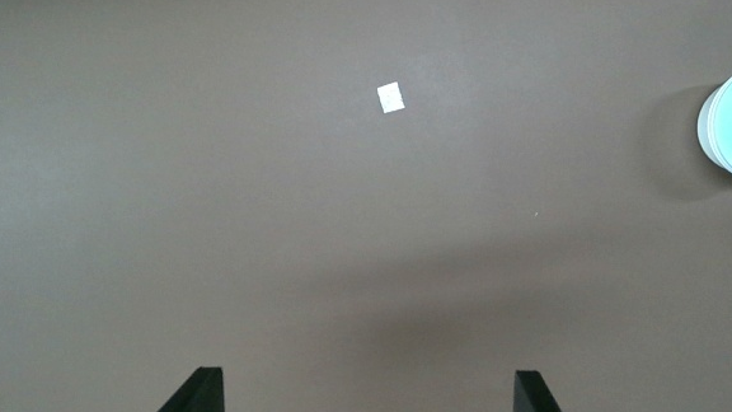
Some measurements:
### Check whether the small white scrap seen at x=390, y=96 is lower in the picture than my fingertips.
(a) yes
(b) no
(b)

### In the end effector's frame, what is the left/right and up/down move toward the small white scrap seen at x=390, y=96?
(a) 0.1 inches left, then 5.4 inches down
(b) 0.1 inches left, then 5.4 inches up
(b)

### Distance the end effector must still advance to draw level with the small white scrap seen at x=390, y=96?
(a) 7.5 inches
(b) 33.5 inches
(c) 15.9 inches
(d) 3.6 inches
(c)

